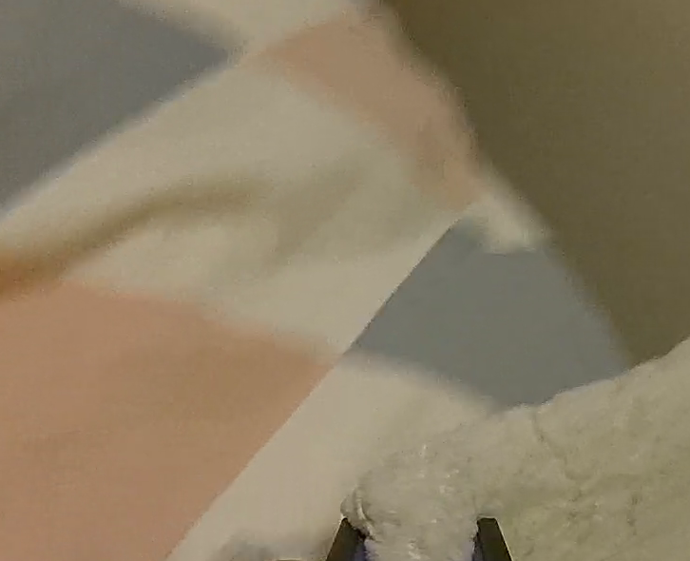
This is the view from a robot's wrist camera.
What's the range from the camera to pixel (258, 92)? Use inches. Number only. 11.1
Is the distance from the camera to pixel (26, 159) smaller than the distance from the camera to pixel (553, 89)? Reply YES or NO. YES
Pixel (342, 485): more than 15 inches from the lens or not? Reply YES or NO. NO
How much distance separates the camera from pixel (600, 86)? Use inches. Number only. 46.8
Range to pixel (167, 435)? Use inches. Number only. 7.8
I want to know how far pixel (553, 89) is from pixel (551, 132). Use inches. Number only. 3.3
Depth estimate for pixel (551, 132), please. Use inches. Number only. 50.0
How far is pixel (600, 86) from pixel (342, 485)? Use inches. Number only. 45.4
